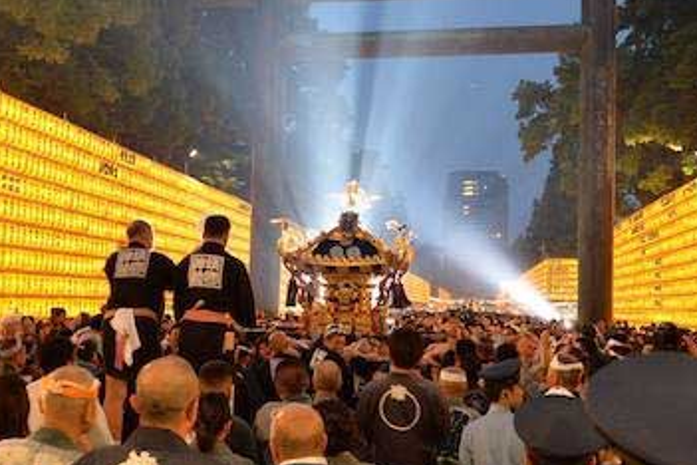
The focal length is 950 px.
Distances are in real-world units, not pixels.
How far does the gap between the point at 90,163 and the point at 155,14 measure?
6.82 m

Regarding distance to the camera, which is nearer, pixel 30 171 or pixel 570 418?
pixel 570 418

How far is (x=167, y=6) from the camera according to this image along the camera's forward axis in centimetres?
2815

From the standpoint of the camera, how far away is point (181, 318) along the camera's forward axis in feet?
25.2

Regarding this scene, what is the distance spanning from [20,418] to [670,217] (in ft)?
92.7

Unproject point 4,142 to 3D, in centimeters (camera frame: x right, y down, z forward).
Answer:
(-654, -172, 1807)

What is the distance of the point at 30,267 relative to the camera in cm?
1915

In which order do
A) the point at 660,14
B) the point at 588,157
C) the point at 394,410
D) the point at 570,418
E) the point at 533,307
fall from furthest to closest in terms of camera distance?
1. the point at 533,307
2. the point at 660,14
3. the point at 588,157
4. the point at 394,410
5. the point at 570,418

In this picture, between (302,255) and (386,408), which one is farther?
(302,255)

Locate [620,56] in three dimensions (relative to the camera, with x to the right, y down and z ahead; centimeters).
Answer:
(1032, -666, 3601)

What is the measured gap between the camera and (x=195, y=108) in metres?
32.5

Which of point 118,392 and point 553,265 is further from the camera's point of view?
point 553,265

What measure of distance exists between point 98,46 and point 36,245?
8.06m

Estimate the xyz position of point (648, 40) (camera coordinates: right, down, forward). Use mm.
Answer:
(11253, -7183, 35642)

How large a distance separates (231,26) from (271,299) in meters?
14.3

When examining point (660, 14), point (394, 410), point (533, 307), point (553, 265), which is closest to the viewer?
point (394, 410)

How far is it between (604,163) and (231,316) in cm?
2098

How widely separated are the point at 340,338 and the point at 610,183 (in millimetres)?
17925

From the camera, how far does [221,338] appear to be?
763 cm

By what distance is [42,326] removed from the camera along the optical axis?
13884 mm

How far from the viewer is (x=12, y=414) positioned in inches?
164

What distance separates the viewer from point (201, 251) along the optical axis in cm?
762

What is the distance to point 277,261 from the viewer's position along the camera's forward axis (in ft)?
90.1
